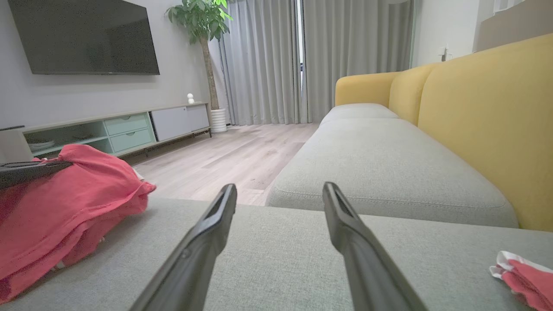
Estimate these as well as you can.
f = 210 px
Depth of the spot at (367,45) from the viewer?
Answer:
approximately 291.5cm
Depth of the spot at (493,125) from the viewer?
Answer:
approximately 55.1cm
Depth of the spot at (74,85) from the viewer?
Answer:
approximately 179.7cm
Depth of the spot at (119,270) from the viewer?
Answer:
approximately 26.1cm
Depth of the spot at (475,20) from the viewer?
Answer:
approximately 119.7cm
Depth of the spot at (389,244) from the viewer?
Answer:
approximately 27.5cm
